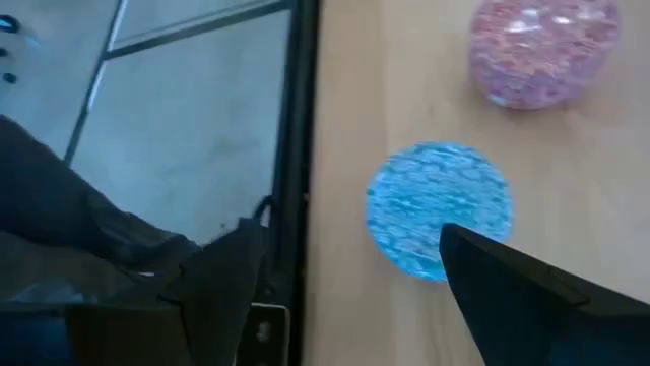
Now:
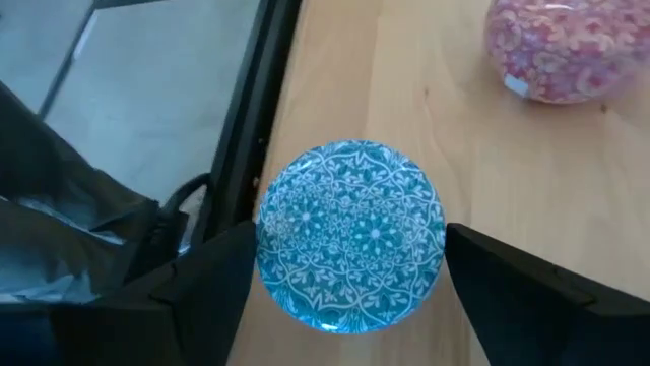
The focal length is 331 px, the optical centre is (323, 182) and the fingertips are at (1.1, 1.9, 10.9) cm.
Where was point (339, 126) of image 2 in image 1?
[366, 145]
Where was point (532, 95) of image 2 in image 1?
[510, 104]
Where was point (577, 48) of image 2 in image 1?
[533, 73]
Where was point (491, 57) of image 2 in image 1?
[475, 81]
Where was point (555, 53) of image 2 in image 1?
[519, 78]
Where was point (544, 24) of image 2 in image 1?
[508, 60]
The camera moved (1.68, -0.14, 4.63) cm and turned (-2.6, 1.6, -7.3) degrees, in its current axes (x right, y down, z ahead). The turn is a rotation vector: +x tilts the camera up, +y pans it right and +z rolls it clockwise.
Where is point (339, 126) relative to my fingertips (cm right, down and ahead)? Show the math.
Match in image 1: (366, 145)
Lens distortion: small
Without the rotation = (366, 145) rotated by (2.6, -1.6, 7.3) degrees = (362, 135)
Shift in x = 362 - 339 = 23 px
Pixels from centre = 362 - 323 = 39 px
Depth = (focal length × move right - pixels from centre × move ahead) / shift = (331 × 1.68 - 39 × 4.63) / 23 = (556.08 - 180.57) / 23 = 375.51 / 23 = 16.3 cm
Right of the camera = (x - centre x) × depth / focal length = (339 - 323) × 16.3 / 331 = 0.8 cm
Down from the camera = (y - centre y) × depth / focal length = (126 - 182) × 16.3 / 331 = -2.8 cm
From the fingertips = (right, down, depth) - fingertips = (0.8, -2.8, 16.3) - (1.1, 1.9, 10.9) = (-0.3, -4.7, 5.4) cm
If I closed now, would that point be between the fingertips? no
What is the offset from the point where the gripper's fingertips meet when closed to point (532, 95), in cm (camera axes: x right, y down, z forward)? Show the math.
Match in image 1: (510, 104)
Lens distortion: small
Without the rotation = (510, 104) rotated by (2.6, -1.6, 7.3) degrees = (509, 113)
Shift in x = 509 - 532 = -23 px
Pixels from centre = 509 - 323 = 186 px
Depth = (focal length × move right - pixels from centre × move ahead) / shift = (331 × 1.68 - 186 × 4.63) / (-23) = (556.08 - 861.18) / (-23) = -305.1 / (-23) = 13.3 cm
Right of the camera = (x - centre x) × depth / focal length = (532 - 323) × 13.3 / 331 = 8.4 cm
Down from the camera = (y - centre y) × depth / focal length = (95 - 182) × 13.3 / 331 = -3.5 cm
From the fingertips = (right, down, depth) - fingertips = (8.4, -3.5, 13.3) - (1.1, 1.9, 10.9) = (7.3, -5.4, 2.4) cm
If I closed now, would that point be between the fingertips? no
